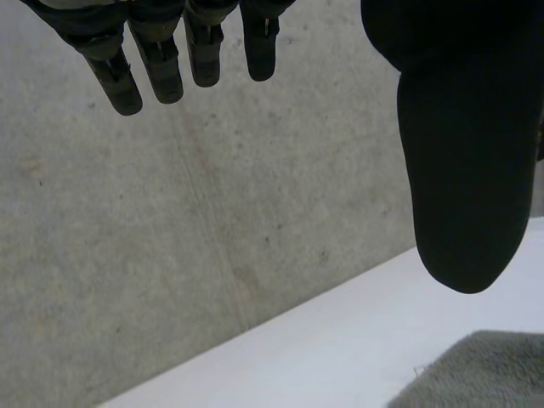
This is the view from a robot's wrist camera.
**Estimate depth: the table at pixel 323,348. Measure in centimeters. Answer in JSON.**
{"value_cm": 46.8}

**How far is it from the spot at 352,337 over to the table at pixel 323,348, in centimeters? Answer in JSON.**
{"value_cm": 4.5}

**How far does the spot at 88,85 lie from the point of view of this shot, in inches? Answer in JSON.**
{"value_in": 23.1}

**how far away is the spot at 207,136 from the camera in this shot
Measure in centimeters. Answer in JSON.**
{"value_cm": 66.0}

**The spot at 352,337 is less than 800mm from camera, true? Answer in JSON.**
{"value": true}

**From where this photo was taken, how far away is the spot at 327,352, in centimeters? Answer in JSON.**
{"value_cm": 45.6}

